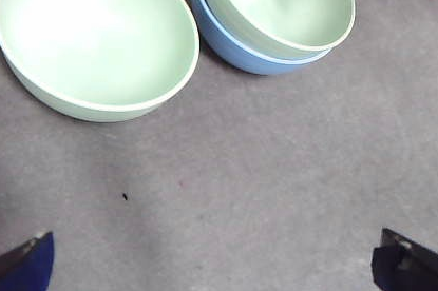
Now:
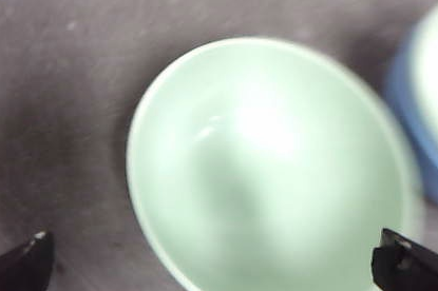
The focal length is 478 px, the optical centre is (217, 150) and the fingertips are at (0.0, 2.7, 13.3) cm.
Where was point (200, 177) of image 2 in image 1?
[54, 48]
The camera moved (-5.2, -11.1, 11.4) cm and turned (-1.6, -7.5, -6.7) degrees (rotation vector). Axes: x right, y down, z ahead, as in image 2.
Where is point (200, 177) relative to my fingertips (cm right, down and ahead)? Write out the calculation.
Same point in image 1: (54, 48)
Lens distortion: small
Corrected for the turn = (54, 48) rotated by (1.6, 7.5, 6.7) degrees = (133, 23)
Disparity in y = 23 - 177 = -154 px
Pixels from centre = 23 - 150 = -127 px
Depth = (focal length * move down - pixels from centre * move ahead) / disparity = (478 * (-11.1) - (-127) * 11.4) / (-154) = (-5305.8 - (-1447.8)) / (-154) = -3858 / (-154) = 25.1 cm
Right of the camera = (x - centre x) * depth / focal length = (200 - 217) * 25.1 / 478 = -0.9 cm
Down from the camera = (y - centre y) * depth / focal length = (177 - 150) * 25.1 / 478 = 1.4 cm
Offset = (right, down, depth) - fingertips = (-0.9, 1.4, 25.1) - (0.0, 2.7, 13.3) = (-0.9, -1.3, 11.8) cm
Would closing now pinch that exact spot? no
